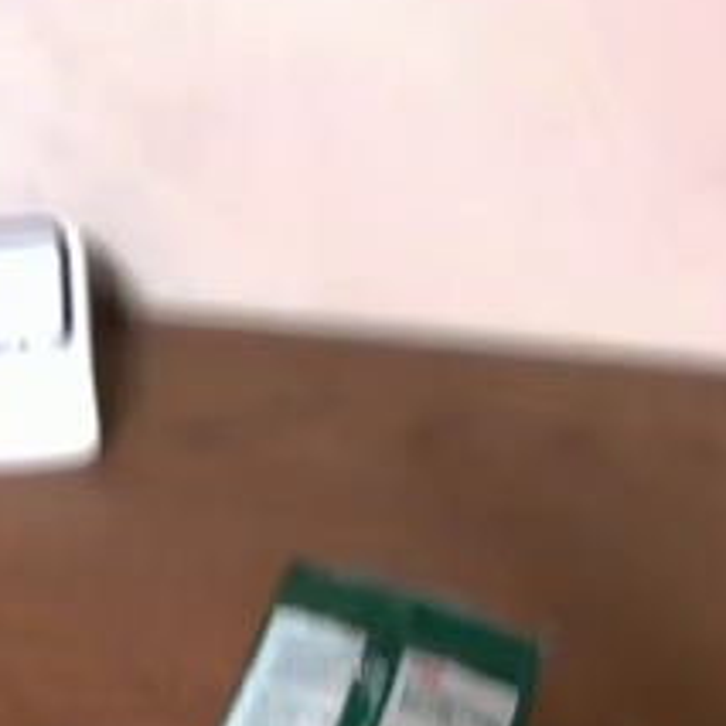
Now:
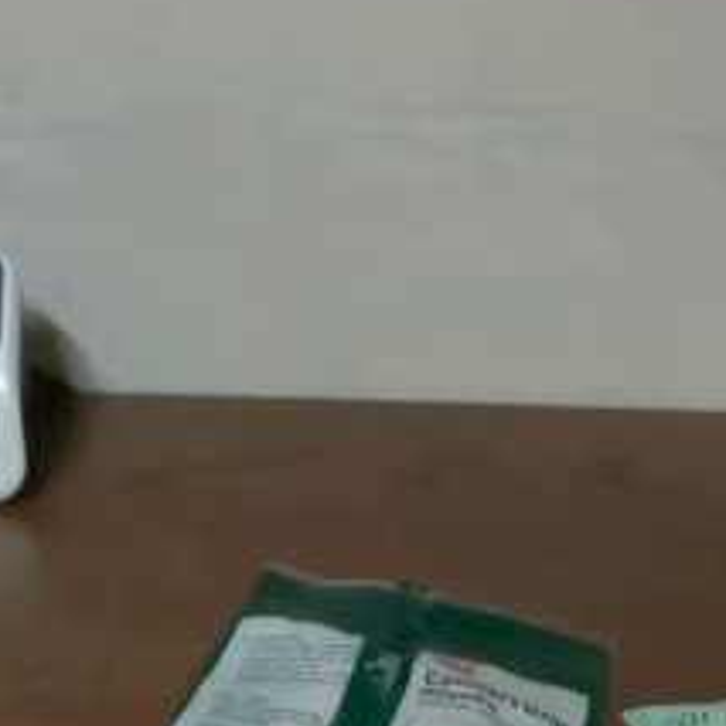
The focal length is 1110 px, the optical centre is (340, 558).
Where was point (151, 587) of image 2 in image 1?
[205, 562]
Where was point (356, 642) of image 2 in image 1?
[358, 644]
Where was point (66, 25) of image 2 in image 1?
[123, 35]
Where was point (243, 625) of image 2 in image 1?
[277, 617]
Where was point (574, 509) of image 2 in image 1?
[538, 485]
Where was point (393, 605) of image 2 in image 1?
[386, 607]
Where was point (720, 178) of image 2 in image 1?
[702, 199]
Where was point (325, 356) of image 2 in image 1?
[346, 302]
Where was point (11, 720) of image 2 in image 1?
[114, 695]
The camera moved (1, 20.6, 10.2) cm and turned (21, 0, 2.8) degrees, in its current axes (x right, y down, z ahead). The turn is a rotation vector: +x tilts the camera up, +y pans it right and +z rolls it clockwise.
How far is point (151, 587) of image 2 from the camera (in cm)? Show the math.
In image 1: (205, 562)
Lens distortion: small
Corrected for the turn = (205, 562) rotated by (-21, 0, -2.8) degrees = (206, 996)
Shift in y = 996 - 587 = 409 px
Pixels from centre = 996 - 558 = 438 px
Depth = (focal length * move down - pixels from centre * move ahead) / shift = (1110 * 20.6 - 438 * 10.2) / 409 = (22866 - 4467.6) / 409 = 18398.4 / 409 = 45.0 cm
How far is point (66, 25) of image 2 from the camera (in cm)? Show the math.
In image 1: (123, 35)
Lens distortion: small
Corrected for the turn = (123, 35) rotated by (-21, 0, -2.8) degrees = (129, 486)
Shift in y = 486 - 25 = 461 px
Pixels from centre = 486 - 558 = -72 px
Depth = (focal length * move down - pixels from centre * move ahead) / shift = (1110 * 20.6 - (-72) * 10.2) / 461 = (22866 - (-734.4)) / 461 = 23600.4 / 461 = 51.2 cm
